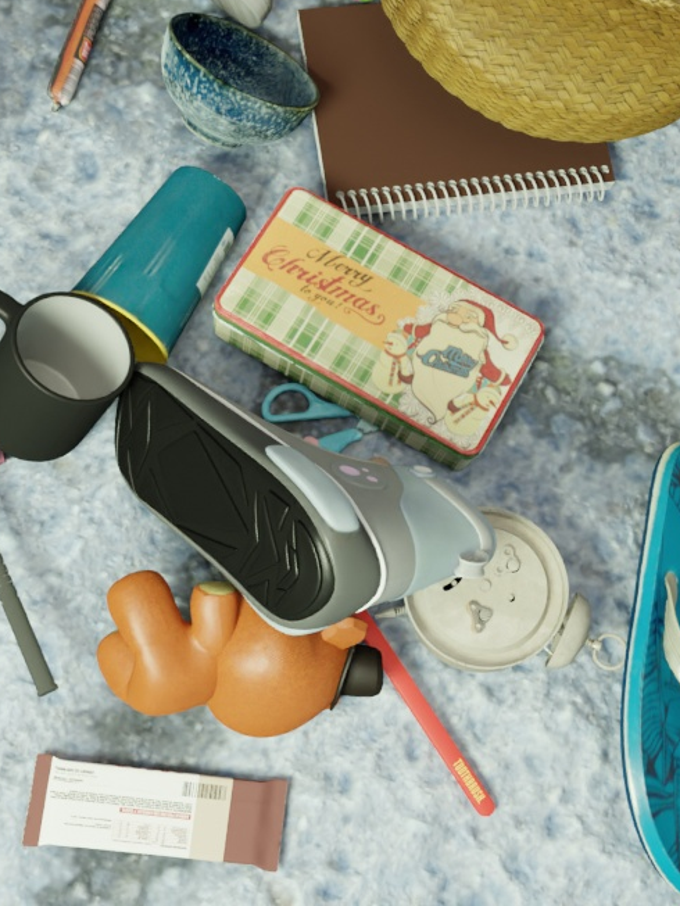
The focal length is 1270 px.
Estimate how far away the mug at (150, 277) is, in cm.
85.4
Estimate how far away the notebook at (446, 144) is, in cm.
93.1
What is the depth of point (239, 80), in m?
0.856
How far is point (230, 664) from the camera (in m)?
0.730
